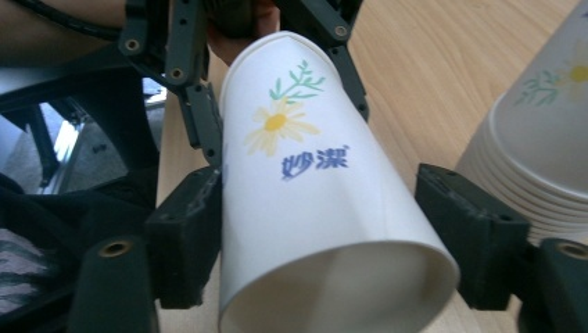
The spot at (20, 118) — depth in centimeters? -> 110.1
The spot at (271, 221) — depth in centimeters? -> 6.5
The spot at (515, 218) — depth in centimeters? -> 6.5
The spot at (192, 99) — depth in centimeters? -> 13.3
